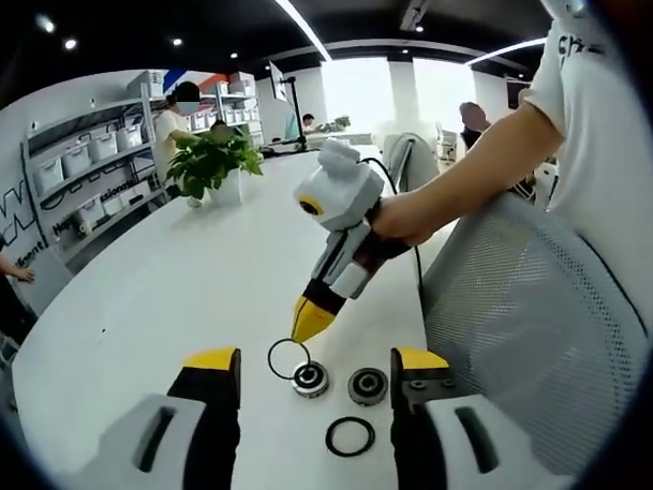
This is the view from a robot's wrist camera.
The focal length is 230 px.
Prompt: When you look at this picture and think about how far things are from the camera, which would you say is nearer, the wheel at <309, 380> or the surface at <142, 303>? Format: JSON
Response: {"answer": "wheel at <309, 380>"}

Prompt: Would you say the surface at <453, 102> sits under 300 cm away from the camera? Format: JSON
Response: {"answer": false}

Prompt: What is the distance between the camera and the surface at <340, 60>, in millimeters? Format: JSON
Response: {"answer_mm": 4214}

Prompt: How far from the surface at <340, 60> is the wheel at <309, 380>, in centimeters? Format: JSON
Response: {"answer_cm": 617.7}

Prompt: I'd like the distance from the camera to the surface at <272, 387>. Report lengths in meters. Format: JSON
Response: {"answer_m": 0.219}

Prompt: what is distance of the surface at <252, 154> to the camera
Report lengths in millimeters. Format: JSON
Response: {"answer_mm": 799}

